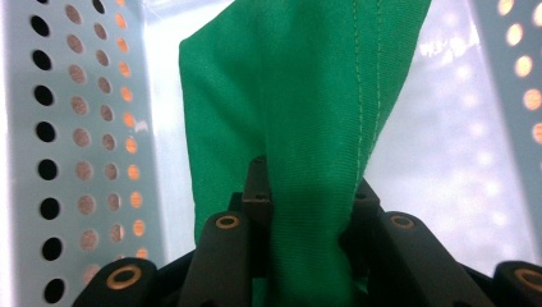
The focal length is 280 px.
> Using depth, how far is pixel x=78, y=178 from pixel x=278, y=244 in centimetres?
9.7
> Using depth, how far is pixel x=101, y=152 from pixel x=127, y=237 in centimetres?
4.5
> Using depth, how far is pixel x=152, y=275 from pixel x=1, y=129 in centimetres?
8.8
> quick q: pixel x=278, y=244 farther from cam than pixel x=114, y=59?
Nope.
